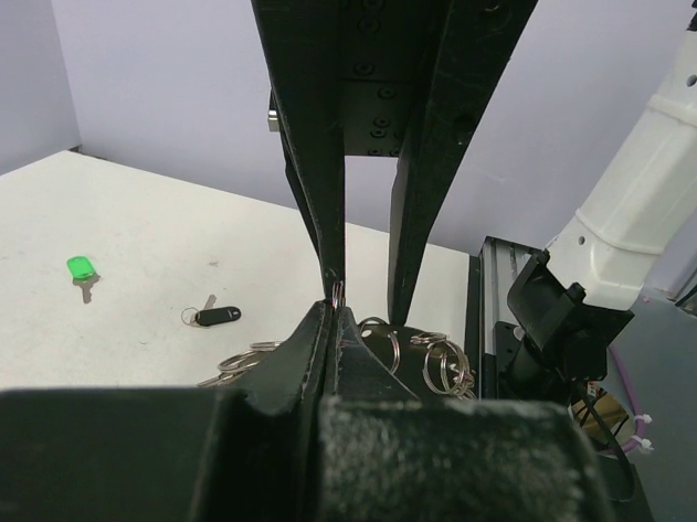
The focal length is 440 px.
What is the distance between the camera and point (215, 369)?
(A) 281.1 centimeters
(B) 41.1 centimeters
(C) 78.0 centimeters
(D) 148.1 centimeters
B
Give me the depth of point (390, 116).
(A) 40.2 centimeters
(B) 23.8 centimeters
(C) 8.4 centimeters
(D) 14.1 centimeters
D
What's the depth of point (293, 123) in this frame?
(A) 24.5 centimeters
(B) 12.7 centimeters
B
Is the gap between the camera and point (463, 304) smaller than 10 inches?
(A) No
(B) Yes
A
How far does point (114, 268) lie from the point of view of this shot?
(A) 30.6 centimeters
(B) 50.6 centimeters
B
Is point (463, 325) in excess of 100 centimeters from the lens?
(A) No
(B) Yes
A
